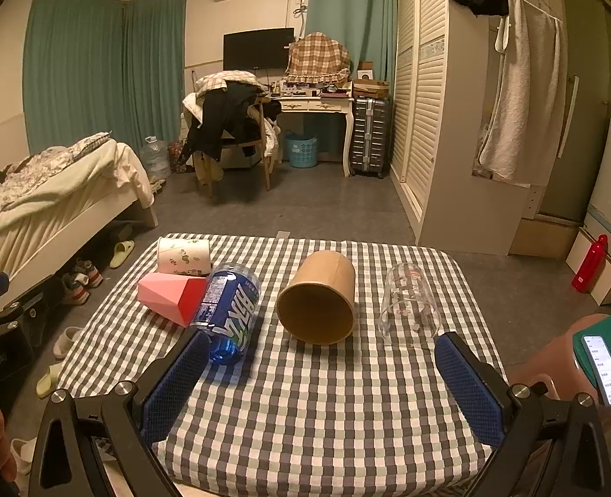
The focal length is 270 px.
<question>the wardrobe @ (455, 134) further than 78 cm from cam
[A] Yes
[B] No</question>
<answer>[A] Yes</answer>
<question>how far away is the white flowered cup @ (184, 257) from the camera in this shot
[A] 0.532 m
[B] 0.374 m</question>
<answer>[B] 0.374 m</answer>
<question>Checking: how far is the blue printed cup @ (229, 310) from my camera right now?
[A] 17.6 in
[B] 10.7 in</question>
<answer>[B] 10.7 in</answer>
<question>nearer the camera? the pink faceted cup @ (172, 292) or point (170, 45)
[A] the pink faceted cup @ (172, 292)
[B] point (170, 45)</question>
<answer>[A] the pink faceted cup @ (172, 292)</answer>
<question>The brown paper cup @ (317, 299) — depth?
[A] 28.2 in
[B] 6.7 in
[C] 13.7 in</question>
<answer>[C] 13.7 in</answer>
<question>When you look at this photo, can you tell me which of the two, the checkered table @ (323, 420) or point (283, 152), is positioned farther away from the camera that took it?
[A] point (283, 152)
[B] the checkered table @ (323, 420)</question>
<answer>[A] point (283, 152)</answer>
